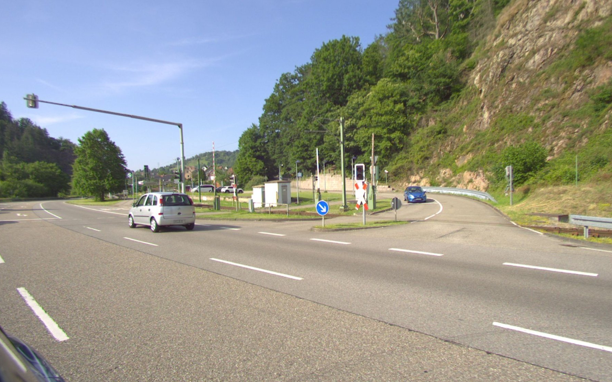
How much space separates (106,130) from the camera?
7480 centimetres

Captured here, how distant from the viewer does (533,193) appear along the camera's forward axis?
2251 centimetres

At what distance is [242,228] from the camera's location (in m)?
14.6

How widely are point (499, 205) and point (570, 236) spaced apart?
13370mm

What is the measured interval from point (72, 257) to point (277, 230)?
22.8 feet

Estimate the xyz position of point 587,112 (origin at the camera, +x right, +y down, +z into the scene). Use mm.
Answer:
(24156, -6497, 29088)

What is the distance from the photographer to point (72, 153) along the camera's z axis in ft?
262

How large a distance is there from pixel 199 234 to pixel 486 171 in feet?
111

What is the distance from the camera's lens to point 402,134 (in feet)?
170

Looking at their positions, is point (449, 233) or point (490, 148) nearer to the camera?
point (449, 233)

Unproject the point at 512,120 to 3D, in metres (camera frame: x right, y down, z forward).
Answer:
(23.20, -7.68, 38.27)

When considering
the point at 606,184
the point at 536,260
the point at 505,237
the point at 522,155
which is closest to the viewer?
the point at 536,260

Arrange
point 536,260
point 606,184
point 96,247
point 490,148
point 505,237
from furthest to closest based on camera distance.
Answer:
point 490,148
point 606,184
point 505,237
point 96,247
point 536,260

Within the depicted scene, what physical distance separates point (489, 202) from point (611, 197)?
950cm

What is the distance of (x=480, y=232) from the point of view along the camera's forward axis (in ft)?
40.8

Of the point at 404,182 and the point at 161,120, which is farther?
the point at 404,182

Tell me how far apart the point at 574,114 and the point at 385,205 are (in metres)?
19.2

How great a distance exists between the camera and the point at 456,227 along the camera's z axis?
13996 mm

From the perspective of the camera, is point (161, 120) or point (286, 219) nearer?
point (286, 219)

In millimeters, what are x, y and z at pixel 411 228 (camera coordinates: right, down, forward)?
(4320, 1492, 13878)

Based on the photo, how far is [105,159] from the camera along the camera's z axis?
241 ft

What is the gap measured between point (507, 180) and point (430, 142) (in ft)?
72.9

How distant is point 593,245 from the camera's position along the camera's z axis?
384 inches
